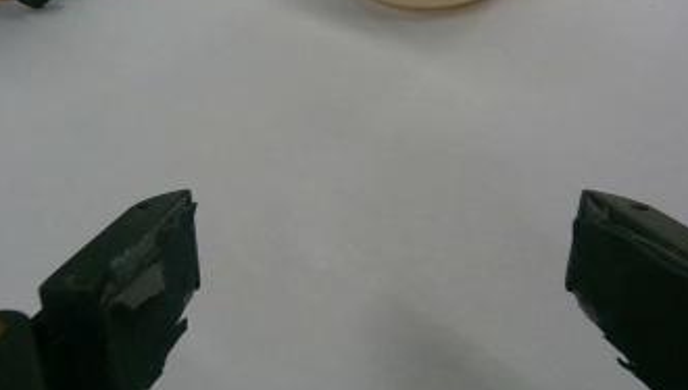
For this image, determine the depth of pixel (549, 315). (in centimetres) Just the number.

14.6

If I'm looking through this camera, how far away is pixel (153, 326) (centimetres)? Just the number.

7.7

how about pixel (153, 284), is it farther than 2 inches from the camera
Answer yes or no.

yes

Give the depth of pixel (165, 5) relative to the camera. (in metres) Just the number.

0.261

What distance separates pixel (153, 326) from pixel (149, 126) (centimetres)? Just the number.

15.0

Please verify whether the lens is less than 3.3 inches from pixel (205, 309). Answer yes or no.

no

